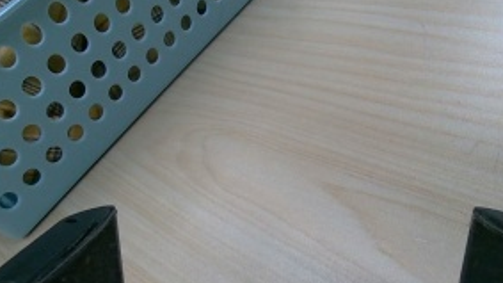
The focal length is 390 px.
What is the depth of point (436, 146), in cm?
15.7
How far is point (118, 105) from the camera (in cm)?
20.7
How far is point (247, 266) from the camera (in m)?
0.152
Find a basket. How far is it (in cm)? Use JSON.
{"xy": [4, 120], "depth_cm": 16.6}
